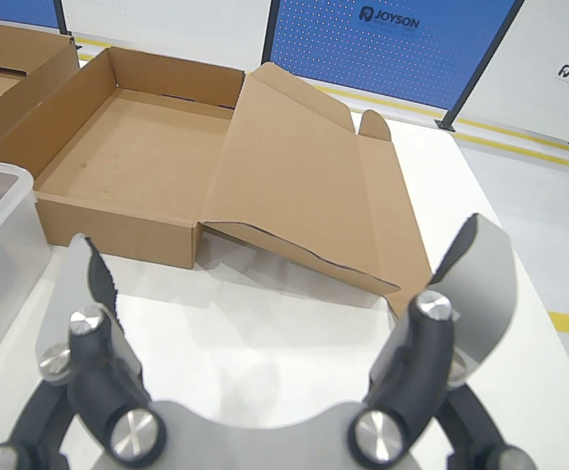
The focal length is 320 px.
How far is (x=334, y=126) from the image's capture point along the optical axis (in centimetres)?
50.8

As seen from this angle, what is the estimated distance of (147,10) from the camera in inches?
79.89

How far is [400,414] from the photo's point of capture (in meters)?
0.067

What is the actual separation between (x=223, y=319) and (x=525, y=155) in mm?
2884

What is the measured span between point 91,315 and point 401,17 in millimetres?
2514

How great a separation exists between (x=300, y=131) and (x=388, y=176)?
14.6 cm

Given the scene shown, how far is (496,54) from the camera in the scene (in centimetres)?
210.9

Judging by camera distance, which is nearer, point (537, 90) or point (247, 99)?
point (247, 99)

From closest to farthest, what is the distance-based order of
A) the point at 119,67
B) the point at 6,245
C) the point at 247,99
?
the point at 6,245
the point at 247,99
the point at 119,67

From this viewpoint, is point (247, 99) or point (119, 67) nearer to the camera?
point (247, 99)

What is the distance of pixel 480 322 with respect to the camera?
0.086 m

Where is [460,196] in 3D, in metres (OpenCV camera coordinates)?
(0.264, -0.058, 0.489)

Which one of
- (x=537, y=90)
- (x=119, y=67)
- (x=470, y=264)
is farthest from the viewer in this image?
(x=537, y=90)

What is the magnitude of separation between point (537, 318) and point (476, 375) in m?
0.128

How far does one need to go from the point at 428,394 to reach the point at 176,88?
0.538 metres

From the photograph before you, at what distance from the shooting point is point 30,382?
0.223 meters

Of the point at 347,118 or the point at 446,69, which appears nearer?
the point at 347,118

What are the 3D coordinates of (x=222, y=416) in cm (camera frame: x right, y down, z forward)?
(-4.6, 13.7, 24.2)

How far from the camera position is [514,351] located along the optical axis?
13.19 inches

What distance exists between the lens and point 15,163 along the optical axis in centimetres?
30.5

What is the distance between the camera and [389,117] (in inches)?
92.73

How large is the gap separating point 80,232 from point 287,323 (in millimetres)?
207

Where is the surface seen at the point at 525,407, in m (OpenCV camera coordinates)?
(0.220, 0.157, 0.299)
